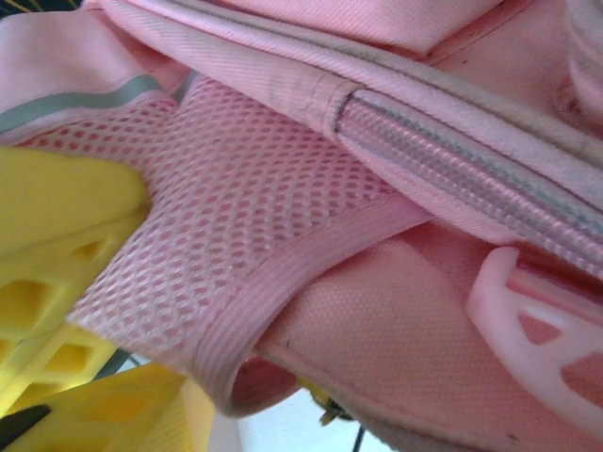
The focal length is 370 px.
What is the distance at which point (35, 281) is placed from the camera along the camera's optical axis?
2.61 inches

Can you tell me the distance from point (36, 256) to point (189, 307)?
2.8 cm

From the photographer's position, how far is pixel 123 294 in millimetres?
72

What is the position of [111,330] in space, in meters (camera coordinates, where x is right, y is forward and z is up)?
(-0.037, 0.071, -0.019)

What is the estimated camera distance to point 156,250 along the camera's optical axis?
0.245 ft

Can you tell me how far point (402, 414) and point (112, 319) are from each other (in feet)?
0.185

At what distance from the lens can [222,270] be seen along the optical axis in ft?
0.239

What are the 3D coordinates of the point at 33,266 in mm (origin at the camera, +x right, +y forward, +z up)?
(-47, 65, -6)

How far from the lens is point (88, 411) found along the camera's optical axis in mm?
65

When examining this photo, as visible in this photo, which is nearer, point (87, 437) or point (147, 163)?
point (87, 437)

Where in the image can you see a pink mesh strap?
[236,208]

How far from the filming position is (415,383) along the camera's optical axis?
6.7cm

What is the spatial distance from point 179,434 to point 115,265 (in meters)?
0.035

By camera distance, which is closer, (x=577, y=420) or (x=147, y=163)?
(x=577, y=420)

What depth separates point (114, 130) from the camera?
3.67 inches

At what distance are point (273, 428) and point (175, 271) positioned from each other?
0.220 m

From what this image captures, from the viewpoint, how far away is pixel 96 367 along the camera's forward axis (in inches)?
3.50
